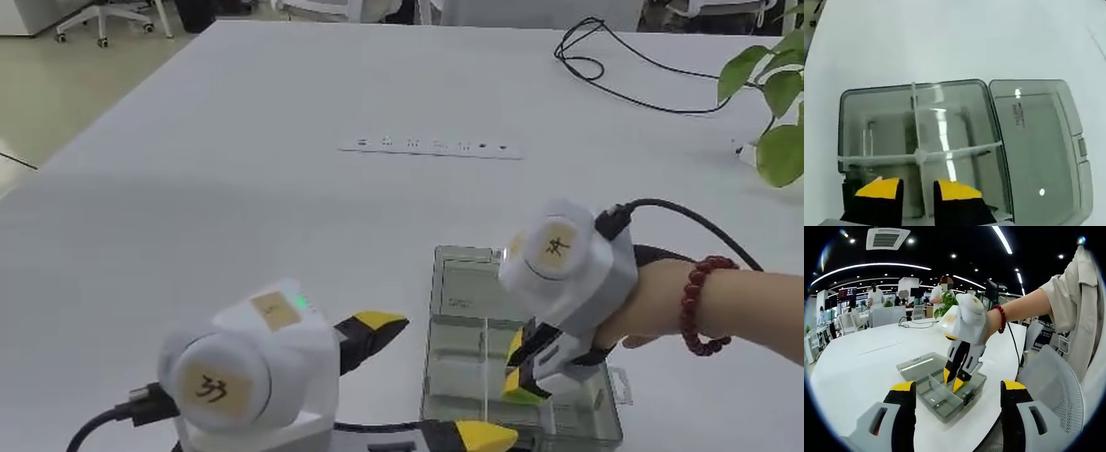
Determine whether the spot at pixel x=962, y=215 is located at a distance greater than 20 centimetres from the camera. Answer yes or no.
No.
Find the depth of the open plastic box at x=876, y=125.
15.6 centimetres.
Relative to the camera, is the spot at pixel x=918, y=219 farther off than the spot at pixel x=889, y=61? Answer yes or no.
No.
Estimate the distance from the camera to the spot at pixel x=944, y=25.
21.9 centimetres.
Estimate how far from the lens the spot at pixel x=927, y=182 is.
14.8 centimetres.
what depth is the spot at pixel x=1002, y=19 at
24.7 centimetres.
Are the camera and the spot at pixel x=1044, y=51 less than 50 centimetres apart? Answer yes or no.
Yes.
